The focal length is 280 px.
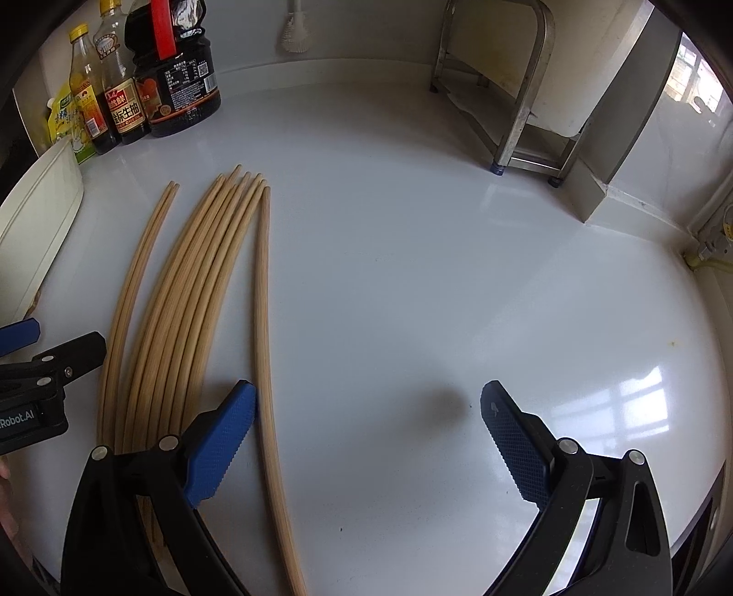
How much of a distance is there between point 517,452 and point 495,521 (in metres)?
0.051

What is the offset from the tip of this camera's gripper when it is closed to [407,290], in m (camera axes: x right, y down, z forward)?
(0.018, -0.048, 0.011)

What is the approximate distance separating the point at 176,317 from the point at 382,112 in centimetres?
26.3

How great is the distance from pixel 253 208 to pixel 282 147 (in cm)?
8.1

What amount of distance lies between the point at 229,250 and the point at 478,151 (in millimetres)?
224

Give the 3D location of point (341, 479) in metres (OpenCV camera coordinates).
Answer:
(-0.011, 0.067, 0.099)

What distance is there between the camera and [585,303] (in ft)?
0.480

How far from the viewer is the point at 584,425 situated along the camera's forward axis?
0.111m

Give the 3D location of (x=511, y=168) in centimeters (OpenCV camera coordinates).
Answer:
(13.0, -13.0, 20.7)

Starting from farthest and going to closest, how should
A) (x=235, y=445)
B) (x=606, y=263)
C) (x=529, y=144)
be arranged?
(x=529, y=144) > (x=606, y=263) > (x=235, y=445)

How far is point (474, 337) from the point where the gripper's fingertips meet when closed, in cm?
5.7

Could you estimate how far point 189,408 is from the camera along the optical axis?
0.103 meters

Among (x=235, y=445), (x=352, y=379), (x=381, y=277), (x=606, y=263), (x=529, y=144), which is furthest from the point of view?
(x=529, y=144)

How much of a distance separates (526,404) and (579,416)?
0.040 metres

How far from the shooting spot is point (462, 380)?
121 millimetres

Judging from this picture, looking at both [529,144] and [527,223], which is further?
[529,144]

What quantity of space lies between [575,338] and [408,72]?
1.204 feet

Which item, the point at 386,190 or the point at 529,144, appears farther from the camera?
the point at 529,144

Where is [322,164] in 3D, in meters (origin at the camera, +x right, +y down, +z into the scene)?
(-0.033, -0.109, 0.185)

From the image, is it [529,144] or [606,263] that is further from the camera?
[529,144]

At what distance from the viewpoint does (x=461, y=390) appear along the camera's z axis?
0.119 metres

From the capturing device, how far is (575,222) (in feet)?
0.603

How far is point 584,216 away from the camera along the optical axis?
0.183 m

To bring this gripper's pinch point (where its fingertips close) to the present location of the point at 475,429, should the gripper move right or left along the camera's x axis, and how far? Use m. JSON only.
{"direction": "right", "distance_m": 0.046}

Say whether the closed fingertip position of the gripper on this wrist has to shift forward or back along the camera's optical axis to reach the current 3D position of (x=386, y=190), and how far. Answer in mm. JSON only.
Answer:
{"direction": "forward", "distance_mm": 45}

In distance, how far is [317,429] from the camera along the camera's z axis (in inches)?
4.25

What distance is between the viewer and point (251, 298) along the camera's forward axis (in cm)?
13.3
